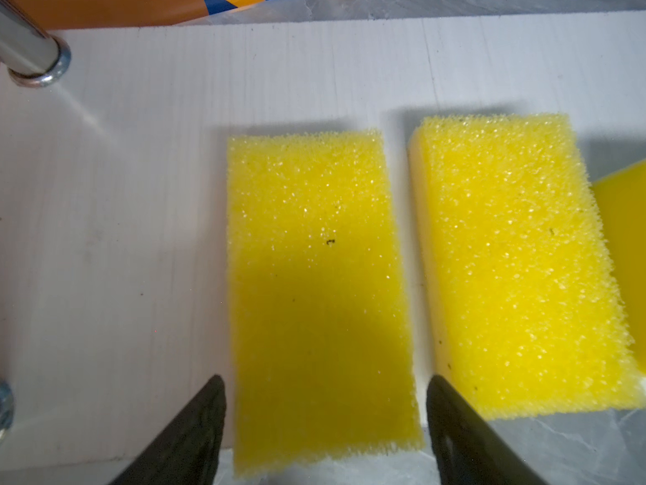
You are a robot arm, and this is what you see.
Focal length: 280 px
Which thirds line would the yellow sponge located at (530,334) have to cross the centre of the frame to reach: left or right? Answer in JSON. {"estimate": "left"}
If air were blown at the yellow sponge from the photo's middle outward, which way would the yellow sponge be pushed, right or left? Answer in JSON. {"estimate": "right"}
